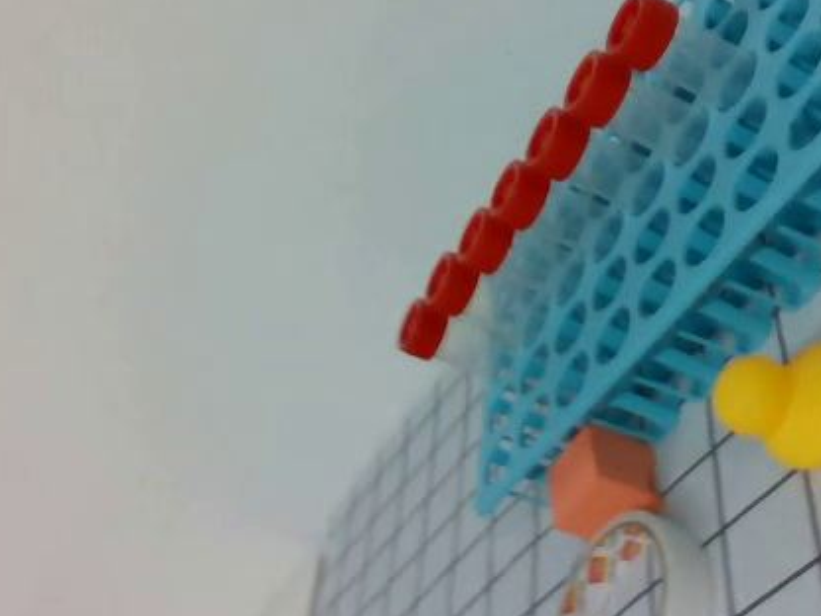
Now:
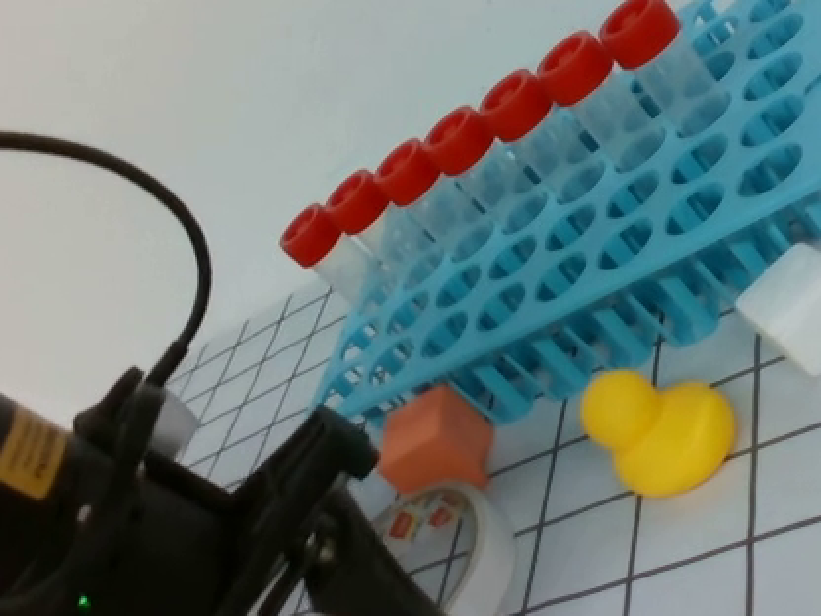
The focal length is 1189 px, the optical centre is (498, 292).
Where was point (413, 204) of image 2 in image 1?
[502, 267]
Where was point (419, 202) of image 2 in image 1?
[507, 263]
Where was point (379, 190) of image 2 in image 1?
[465, 267]
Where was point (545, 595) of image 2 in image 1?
[748, 597]
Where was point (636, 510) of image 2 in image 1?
[806, 486]
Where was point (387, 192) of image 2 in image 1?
[473, 266]
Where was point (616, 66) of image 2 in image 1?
[634, 71]
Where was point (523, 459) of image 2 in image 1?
[687, 468]
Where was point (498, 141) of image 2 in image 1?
[554, 182]
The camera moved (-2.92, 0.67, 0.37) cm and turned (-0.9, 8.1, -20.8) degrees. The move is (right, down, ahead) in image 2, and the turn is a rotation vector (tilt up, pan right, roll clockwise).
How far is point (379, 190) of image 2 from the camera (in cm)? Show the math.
Match in image 1: (465, 267)
Lens distortion: small
Without the rotation = (465, 267) rotated by (0.9, -8.1, 20.8) degrees = (313, 207)
Shift in x = 313 - 379 = -66 px
Pixels from centre = 313 - 498 = -185 px
Depth = (focal length · move right - pixels from centre · move ahead) / shift = (1189 · (-2.92) - (-185) · 0.37) / (-66) = (-3471.88 - (-68.45)) / (-66) = -3403.43 / (-66) = 51.6 cm
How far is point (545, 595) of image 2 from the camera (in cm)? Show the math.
Match in image 1: (748, 597)
Lens distortion: small
Without the rotation = (748, 597) rotated by (0.9, -8.1, 20.8) degrees = (461, 612)
Shift in x = 461 - 545 = -84 px
Pixels from centre = 461 - 498 = -37 px
Depth = (focal length · move right - pixels from centre · move ahead) / shift = (1189 · (-2.92) - (-37) · 0.37) / (-84) = (-3471.88 - (-13.69)) / (-84) = -3458.19 / (-84) = 41.2 cm
